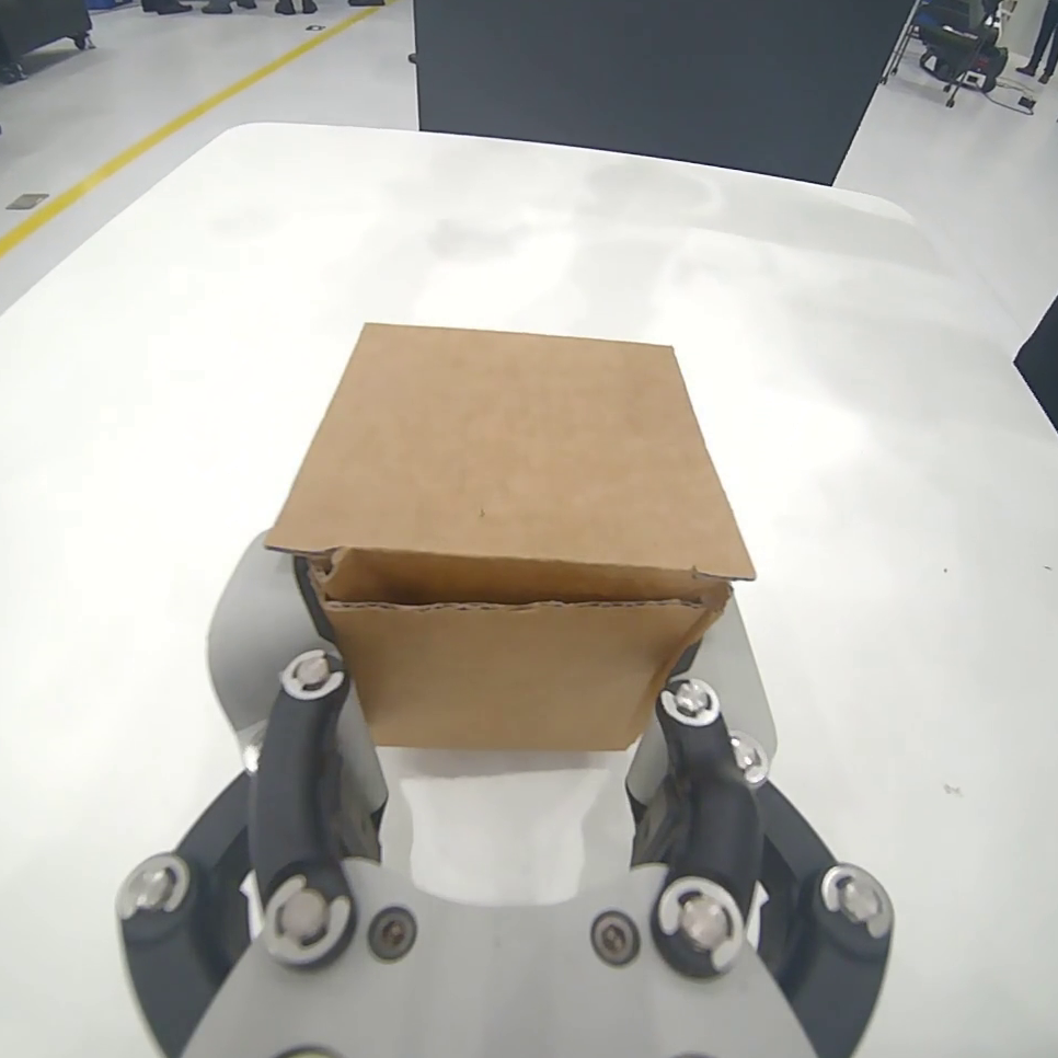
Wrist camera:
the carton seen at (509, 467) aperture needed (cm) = 8.0
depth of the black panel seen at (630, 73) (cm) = 78.8
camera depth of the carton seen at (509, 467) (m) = 0.098
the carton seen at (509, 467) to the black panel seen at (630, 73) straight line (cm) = 105.5
